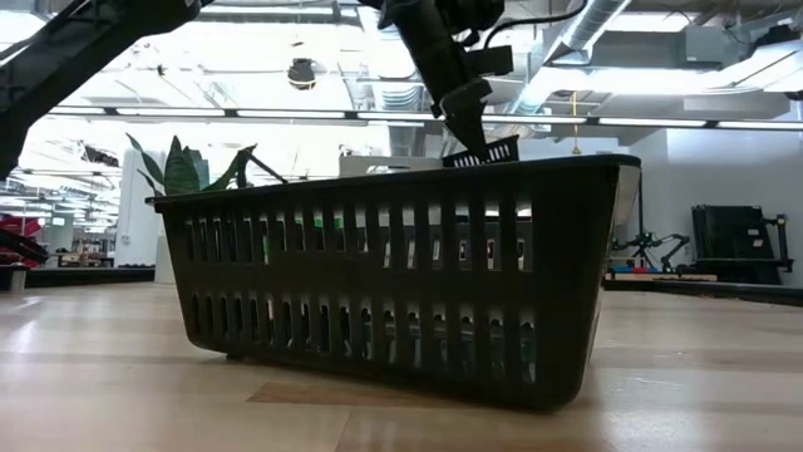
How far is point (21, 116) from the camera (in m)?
0.396
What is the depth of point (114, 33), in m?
0.412
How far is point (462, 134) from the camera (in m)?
0.517
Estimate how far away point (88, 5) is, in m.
0.400
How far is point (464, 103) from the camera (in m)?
0.434
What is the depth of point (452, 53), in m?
0.486
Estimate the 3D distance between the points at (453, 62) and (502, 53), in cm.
5.8
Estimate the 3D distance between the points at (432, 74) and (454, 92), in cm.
7.7
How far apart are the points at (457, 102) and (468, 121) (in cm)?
8.5
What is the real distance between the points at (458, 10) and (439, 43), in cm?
5.3
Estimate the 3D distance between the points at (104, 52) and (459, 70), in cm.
38.1
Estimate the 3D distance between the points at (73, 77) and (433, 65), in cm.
37.8
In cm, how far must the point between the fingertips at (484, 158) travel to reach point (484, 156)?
0.7
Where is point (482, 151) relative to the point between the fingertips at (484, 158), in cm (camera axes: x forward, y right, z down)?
-1.0, -0.5, -0.8
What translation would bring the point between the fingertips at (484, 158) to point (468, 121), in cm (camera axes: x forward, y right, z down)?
-2.5, -2.6, -4.3
